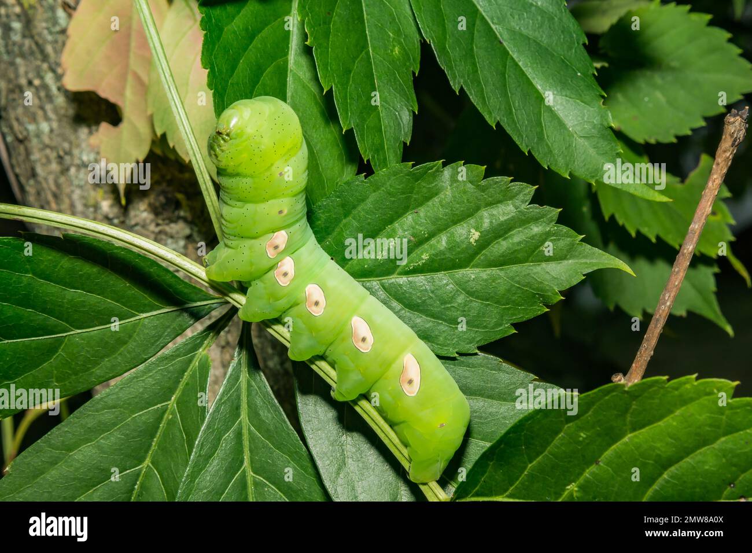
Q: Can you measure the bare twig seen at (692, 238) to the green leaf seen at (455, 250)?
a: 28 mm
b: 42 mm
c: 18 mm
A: b
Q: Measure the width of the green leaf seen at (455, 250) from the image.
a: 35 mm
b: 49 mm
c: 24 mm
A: a
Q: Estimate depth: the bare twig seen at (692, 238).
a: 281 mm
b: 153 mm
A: b
